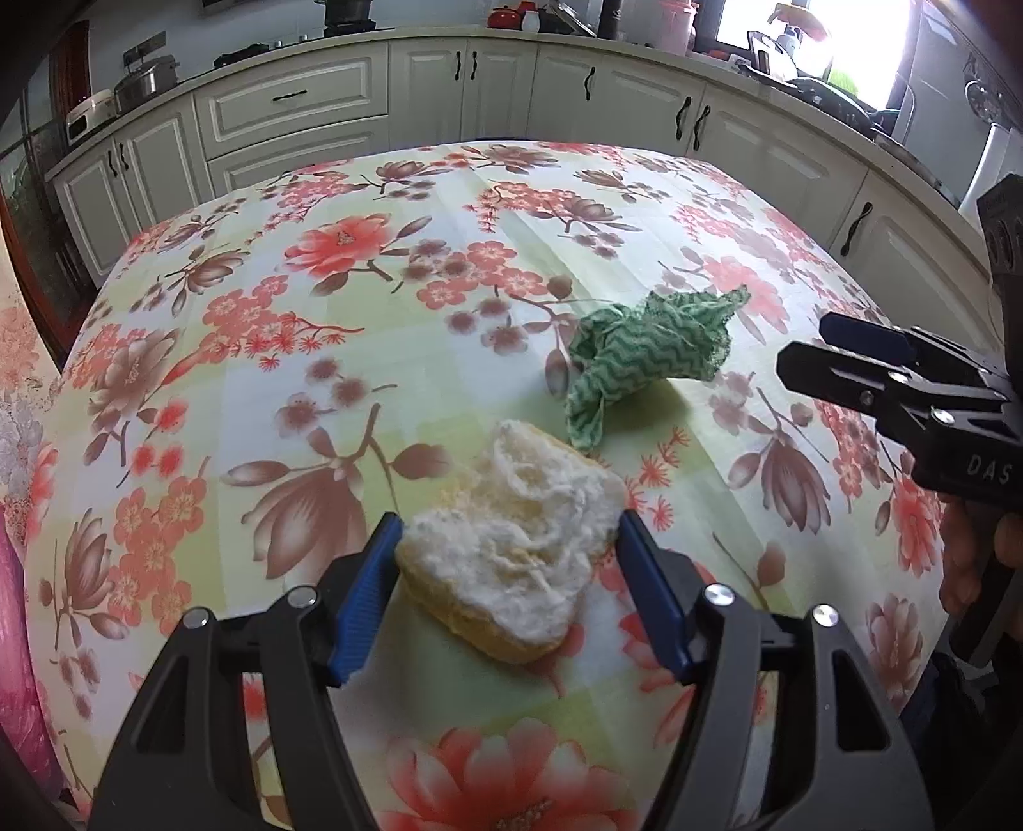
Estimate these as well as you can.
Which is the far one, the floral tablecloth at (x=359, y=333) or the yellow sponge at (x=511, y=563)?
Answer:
the floral tablecloth
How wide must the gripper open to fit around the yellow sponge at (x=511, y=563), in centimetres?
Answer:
4.6 centimetres
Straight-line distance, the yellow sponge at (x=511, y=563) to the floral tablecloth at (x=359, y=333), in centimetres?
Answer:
13.7 centimetres
